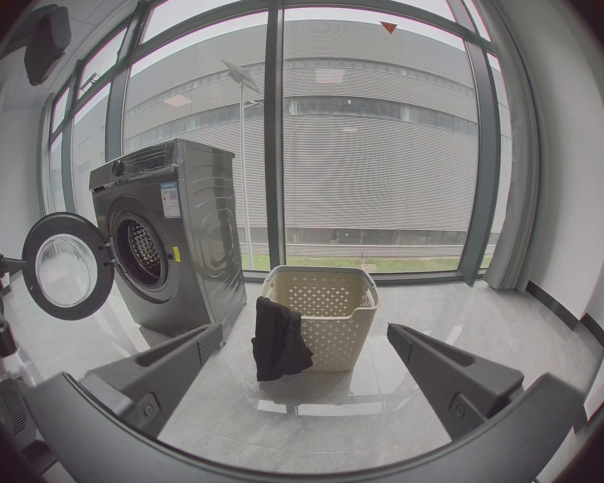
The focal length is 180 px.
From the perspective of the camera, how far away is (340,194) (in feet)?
3.396

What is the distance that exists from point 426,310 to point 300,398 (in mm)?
846

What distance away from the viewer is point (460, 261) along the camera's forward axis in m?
1.139

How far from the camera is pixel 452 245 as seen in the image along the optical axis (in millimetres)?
1105

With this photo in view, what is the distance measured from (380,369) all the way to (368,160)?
1075 millimetres

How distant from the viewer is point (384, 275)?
119.3 centimetres

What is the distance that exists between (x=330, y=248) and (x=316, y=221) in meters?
0.205

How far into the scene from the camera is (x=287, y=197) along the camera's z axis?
1.064 metres

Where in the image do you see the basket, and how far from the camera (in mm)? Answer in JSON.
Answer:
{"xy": [324, 311], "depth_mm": 767}

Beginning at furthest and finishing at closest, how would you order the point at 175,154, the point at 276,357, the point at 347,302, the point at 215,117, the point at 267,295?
the point at 215,117
the point at 347,302
the point at 267,295
the point at 276,357
the point at 175,154

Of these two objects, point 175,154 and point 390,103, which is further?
point 390,103

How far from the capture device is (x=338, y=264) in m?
1.199

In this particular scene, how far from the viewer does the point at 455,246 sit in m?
1.104

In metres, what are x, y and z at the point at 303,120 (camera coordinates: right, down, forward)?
(0.007, -0.707, 0.893)

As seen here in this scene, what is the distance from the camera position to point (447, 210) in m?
1.018

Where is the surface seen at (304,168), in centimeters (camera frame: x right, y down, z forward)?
(1.3, -43.7, 99.5)

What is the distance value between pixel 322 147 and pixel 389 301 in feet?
3.347

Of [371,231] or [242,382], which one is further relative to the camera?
[371,231]
